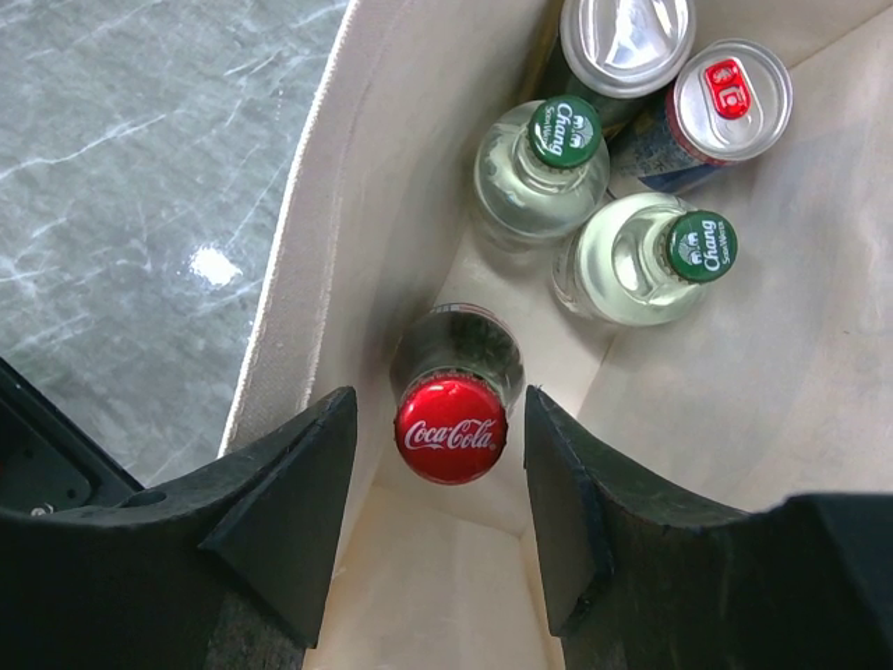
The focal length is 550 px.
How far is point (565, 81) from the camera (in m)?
0.240
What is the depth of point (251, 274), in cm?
37.4
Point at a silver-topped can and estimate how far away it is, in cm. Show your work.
Pixel: (723, 112)
Edge pixels: (664, 97), (732, 164)
Apparent span = sqrt((732 - 664)**2 + (164 - 97)**2) = 95 px
True span ~ 4.1 cm
Depth = focal length * true span / apparent span = 550 * 4.1 / 95 = 23.7 cm
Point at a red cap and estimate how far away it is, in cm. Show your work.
Pixel: (451, 425)
Edge pixels: (395, 428), (507, 428)
Apparent span = 507 - 395 = 112 px
True span ~ 2.6 cm
Depth = focal length * true span / apparent span = 550 * 2.6 / 112 = 12.8 cm
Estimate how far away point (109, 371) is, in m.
0.379
